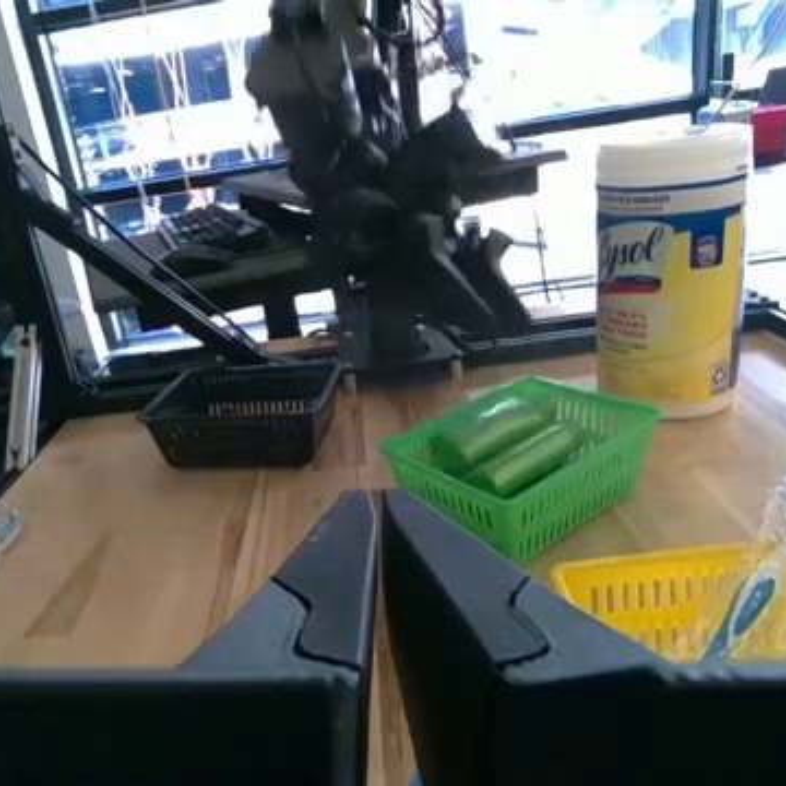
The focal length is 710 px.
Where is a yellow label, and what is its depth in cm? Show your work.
Position in the image: (671, 263)
Edge pixels: (670, 217), (670, 402)
Size in pixels = 402 - 217 = 185 px
Real size ≈ 13.9 cm
Depth = focal length × real size / size in pixels = 710 × 13.9 / 185 = 53.3 cm
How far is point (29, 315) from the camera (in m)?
0.71
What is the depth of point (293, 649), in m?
0.06
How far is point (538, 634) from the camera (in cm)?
6.3
